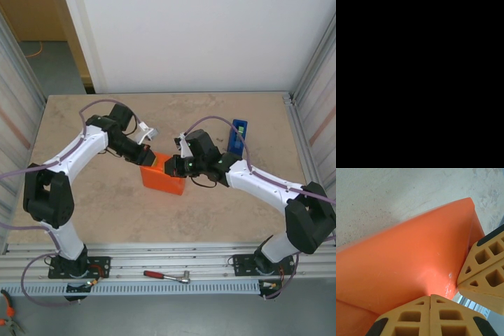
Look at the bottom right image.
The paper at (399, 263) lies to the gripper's left.
